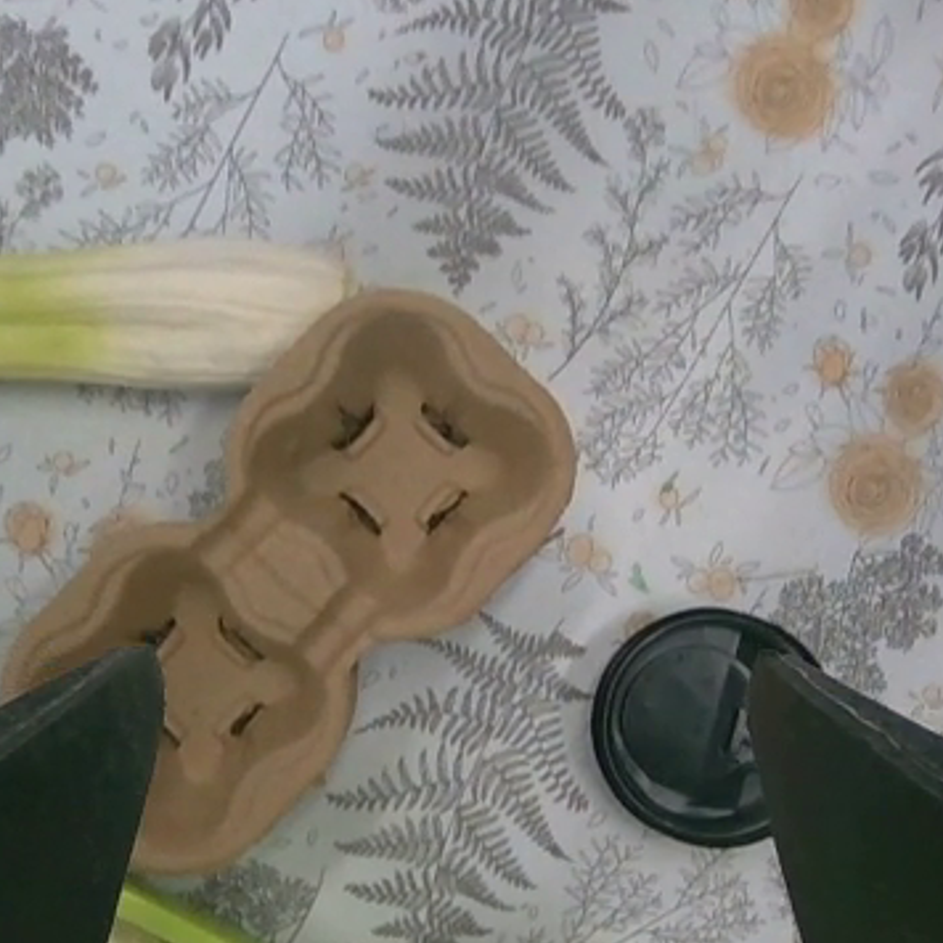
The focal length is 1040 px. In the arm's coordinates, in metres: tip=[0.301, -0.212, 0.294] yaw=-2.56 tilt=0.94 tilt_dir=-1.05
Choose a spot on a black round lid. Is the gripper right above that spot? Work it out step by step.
Black round lid: pixel (671, 732)
Spot straight below the gripper: (412, 639)
Gap right in the image ≈ 0.105 m
Gap up in the image ≈ -0.038 m
Image right, in the arm's axes = (cos(yaw), sin(yaw)) = (cos(-2.56), sin(-2.56)) = (-0.836, -0.549)
Image up, in the arm's axes = (-sin(yaw), cos(yaw)) = (0.549, -0.836)
Move = gap right × image right + gap up × image up = 0.105 × (-0.836, -0.549) + (-0.038) × (0.549, -0.836) = (-0.109, -0.026) m
Goal = tip + move = (0.301, -0.212) + (-0.109, -0.026) = (0.192, -0.238) m
Length of the move = √((-0.109)² + (-0.026)²) = 0.112 m
Lined up (within 0.02 m)? 0.112 ≥ 0.02, so no
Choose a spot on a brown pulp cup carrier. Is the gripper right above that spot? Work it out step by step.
Brown pulp cup carrier: pixel (398, 459)
Spot straight below the gripper: (412, 639)
Gap right in the image ≈ -0.004 m
Gap up in the image ≈ 0.066 m
Image right, in the arm's axes = (cos(yaw), sin(yaw)) = (cos(-2.56), sin(-2.56)) = (-0.836, -0.549)
Image up, in the arm's axes = (-sin(yaw), cos(yaw)) = (0.549, -0.836)
Move = gap right × image right + gap up × image up = -0.004 × (-0.836, -0.549) + 0.066 × (0.549, -0.836) = (0.040, -0.053) m
Goal = tip + move = (0.301, -0.212) + (0.040, -0.053) = (0.341, -0.265) m
Length of the move = √(0.040² + (-0.053)²) = 0.066 m
Lined up (within 0.02 m)? 0.066 ≥ 0.02, so no
